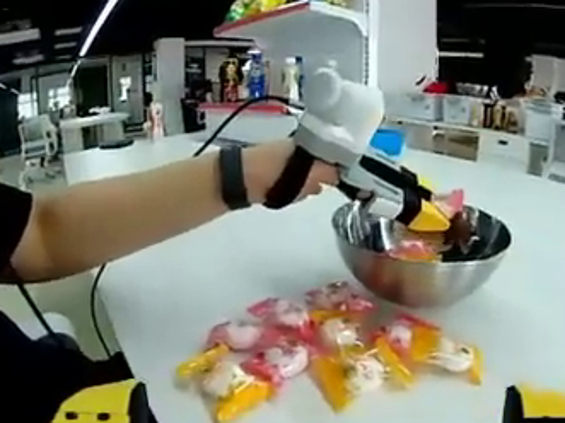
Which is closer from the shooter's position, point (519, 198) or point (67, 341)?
point (67, 341)

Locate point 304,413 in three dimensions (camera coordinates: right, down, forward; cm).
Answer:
(1.4, 15.4, 24.3)

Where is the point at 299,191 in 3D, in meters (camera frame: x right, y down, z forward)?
(0.016, -0.019, 0.339)

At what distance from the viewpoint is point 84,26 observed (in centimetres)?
527.4

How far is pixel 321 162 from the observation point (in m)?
0.32

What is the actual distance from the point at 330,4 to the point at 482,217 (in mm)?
1119

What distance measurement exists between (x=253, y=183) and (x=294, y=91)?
983 millimetres

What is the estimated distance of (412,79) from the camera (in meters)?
3.12

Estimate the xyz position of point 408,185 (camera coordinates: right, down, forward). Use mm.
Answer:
(133, -28, 363)

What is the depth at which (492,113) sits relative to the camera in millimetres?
2256

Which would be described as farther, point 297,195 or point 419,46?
point 419,46

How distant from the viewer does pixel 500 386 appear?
0.24 meters

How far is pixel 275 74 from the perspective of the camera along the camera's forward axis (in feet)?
4.37

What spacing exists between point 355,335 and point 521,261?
318 mm

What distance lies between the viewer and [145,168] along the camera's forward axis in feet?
3.69

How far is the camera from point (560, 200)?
2.338 feet

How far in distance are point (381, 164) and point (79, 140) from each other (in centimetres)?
639.5

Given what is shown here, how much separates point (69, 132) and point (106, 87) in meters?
1.45

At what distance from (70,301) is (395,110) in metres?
2.90

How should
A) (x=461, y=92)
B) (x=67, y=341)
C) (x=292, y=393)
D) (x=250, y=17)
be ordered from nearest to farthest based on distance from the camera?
(x=292, y=393), (x=67, y=341), (x=250, y=17), (x=461, y=92)

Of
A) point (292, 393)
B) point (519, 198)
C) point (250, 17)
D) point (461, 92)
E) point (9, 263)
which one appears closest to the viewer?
point (292, 393)

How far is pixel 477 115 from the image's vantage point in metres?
2.32

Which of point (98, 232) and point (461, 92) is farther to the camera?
point (461, 92)
